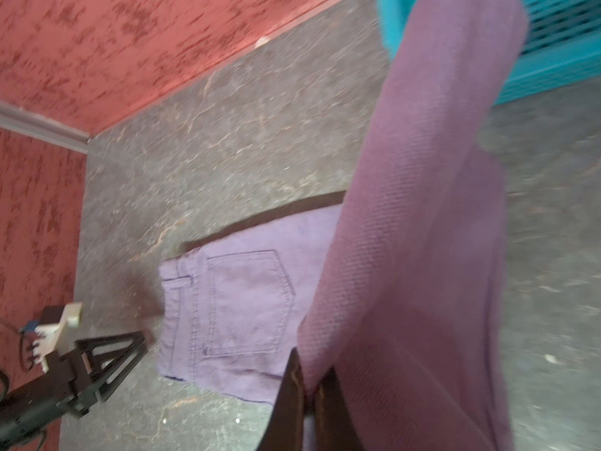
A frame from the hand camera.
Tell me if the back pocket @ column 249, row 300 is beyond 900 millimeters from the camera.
no
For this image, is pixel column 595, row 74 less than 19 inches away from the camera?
yes
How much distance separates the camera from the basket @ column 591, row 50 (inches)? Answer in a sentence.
The basket @ column 591, row 50 is at a depth of 6 inches.
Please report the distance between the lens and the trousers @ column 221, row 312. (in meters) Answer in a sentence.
In this image, the depth of the trousers @ column 221, row 312 is roughly 0.38 meters.
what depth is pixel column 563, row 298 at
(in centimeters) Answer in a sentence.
Pixel column 563, row 298 appears at a camera distance of 21 centimeters.
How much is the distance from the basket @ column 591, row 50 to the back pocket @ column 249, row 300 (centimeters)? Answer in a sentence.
The direct distance between the basket @ column 591, row 50 and the back pocket @ column 249, row 300 works out to 38 centimeters.
